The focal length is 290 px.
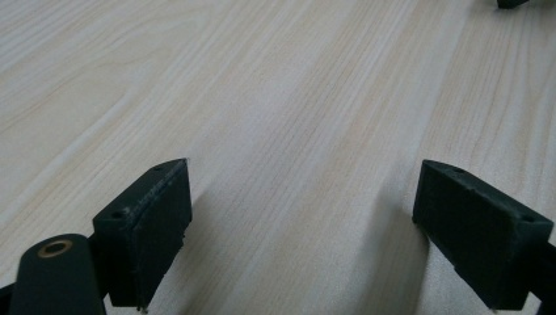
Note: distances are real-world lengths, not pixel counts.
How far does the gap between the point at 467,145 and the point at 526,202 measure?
1.13 inches

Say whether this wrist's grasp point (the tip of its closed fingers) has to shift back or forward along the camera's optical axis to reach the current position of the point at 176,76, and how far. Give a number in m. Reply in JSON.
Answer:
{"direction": "forward", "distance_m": 0.021}

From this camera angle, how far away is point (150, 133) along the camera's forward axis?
0.12m

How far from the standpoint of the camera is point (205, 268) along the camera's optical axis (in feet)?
0.31

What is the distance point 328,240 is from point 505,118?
0.10 metres

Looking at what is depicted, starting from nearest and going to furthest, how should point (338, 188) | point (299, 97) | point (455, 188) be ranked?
point (455, 188), point (338, 188), point (299, 97)

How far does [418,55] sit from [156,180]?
135 millimetres

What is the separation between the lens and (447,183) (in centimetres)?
7.7

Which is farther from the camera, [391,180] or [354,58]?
[354,58]

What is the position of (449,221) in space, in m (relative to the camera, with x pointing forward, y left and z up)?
(0.077, -0.047, -0.017)

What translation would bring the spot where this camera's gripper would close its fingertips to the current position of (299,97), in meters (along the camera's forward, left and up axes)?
(0.015, 0.000, 0.035)

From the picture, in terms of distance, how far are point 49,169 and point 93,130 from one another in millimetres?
22

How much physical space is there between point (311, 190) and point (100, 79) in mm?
112

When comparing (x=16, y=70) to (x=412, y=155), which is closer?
(x=412, y=155)

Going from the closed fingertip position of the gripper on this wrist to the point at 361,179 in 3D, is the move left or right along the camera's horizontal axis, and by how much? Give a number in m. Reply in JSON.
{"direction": "right", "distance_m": 0.023}

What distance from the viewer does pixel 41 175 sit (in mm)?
110

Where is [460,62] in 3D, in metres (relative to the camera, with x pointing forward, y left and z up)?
(0.140, -0.090, 0.047)

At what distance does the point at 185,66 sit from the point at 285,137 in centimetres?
6.3

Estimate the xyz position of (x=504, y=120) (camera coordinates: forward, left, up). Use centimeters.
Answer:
(12.3, -9.9, 1.6)

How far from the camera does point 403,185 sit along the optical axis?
10.9 centimetres

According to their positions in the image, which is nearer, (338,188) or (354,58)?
(338,188)

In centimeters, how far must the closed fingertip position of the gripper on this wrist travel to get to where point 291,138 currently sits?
1.7

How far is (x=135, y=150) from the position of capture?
11.6 centimetres

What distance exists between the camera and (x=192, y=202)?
0.346ft

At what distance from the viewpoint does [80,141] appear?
118mm

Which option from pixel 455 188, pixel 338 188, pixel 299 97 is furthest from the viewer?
pixel 299 97

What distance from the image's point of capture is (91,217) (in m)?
0.10
